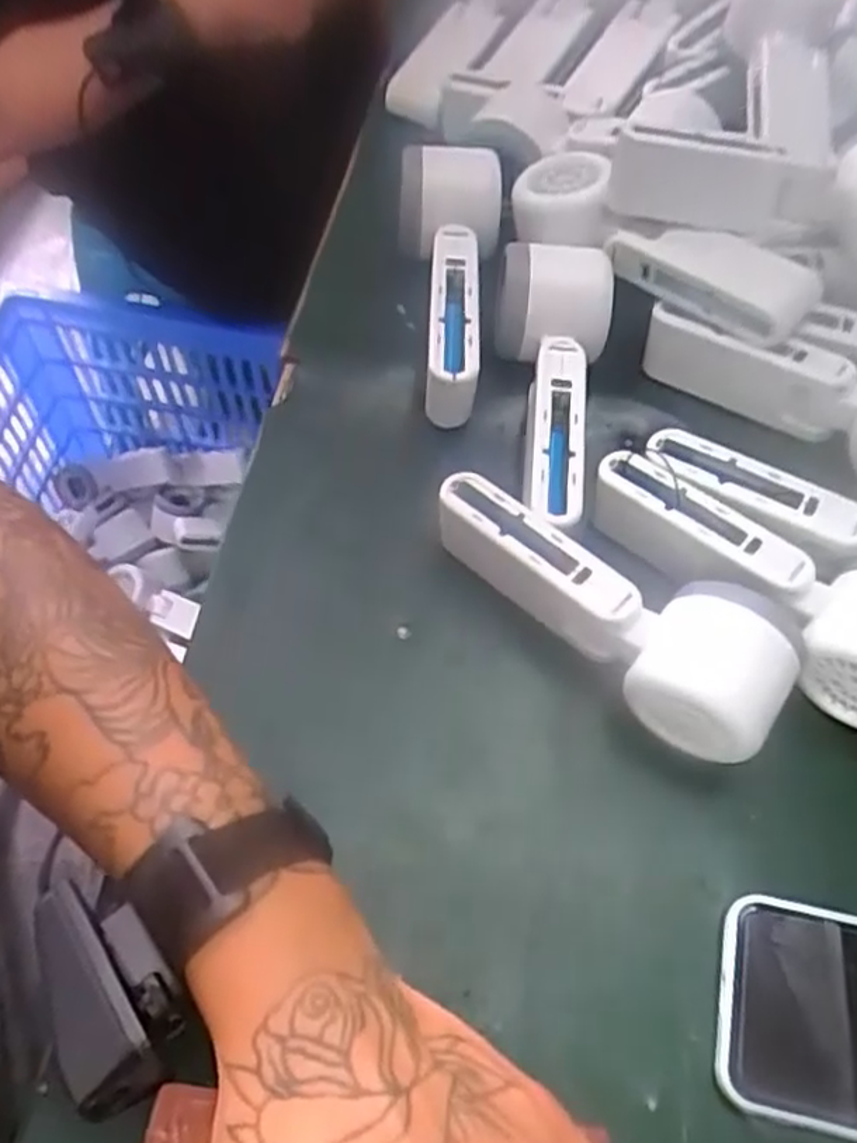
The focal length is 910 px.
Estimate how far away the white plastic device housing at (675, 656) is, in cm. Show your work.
Edges: (439, 532), (793, 687)
Actual size ≈ 16.5 cm
Apparent size = √((793 - 439)² + (687 - 532)²) = 386 px
Distance = focal length × actual size / apparent size = 910 × 16.5 / 386 = 38.9 cm
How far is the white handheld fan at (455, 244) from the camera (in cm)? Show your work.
Edges: (453, 145), (441, 428)
Actual size ≈ 14.8 cm
Apparent size = √((453 - 441)² + (428 - 145)²) = 283 px
Distance = focal length × actual size / apparent size = 910 × 14.8 / 283 = 47.6 cm
